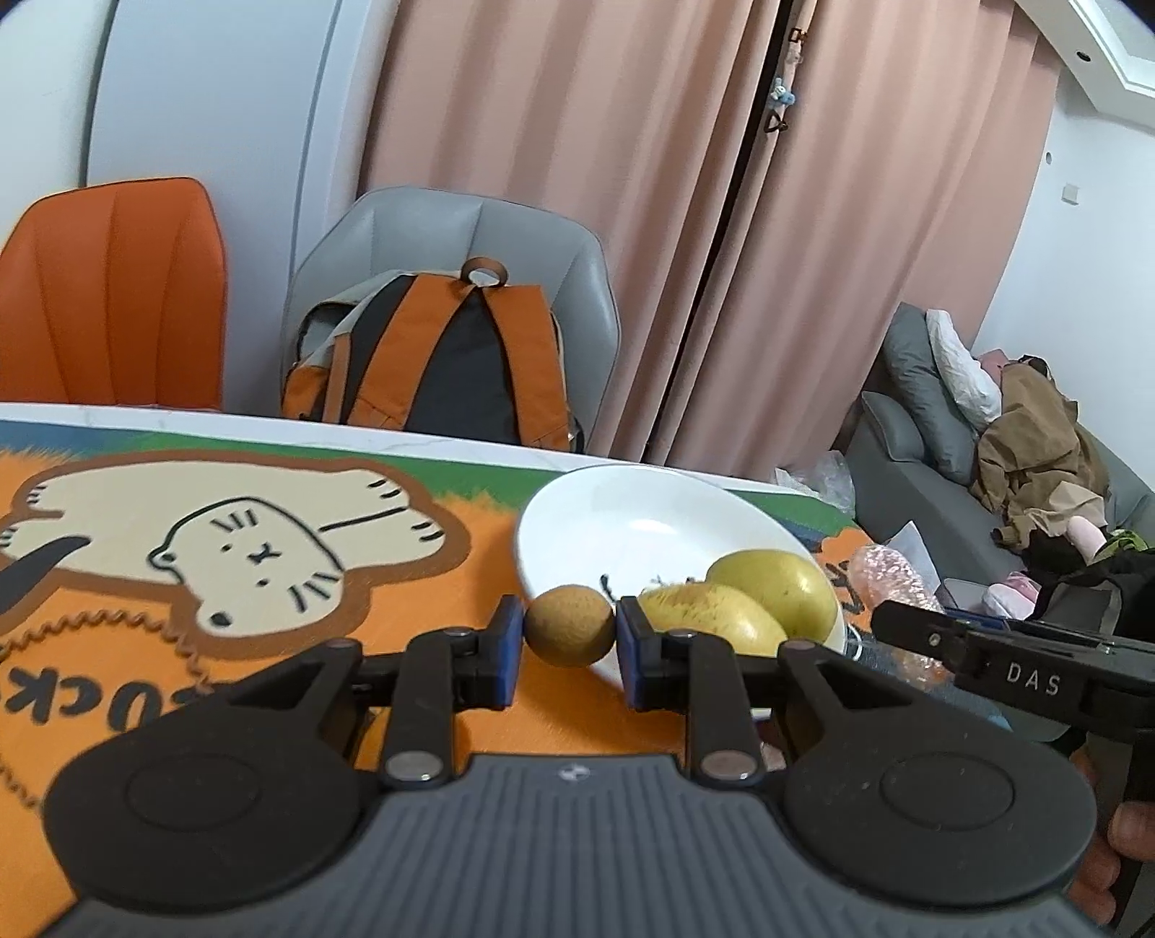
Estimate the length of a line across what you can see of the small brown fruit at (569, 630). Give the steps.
Actual span ≈ 2.2 cm
Endpoints: (569, 585), (569, 667)
Span in pixels = 667 − 585 = 82 px
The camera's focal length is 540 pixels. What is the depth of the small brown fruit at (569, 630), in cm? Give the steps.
Distance = focal length × actual span ÷ span in pixels = 540 × 2.2 ÷ 82 = 14.5 cm
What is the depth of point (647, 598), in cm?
25.3
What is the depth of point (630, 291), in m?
1.46
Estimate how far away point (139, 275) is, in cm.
61.9
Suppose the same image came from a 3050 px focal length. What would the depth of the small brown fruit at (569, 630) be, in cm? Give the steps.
Distance = focal length × actual span ÷ span in pixels = 3050 × 2.2 ÷ 82 = 81.8 cm
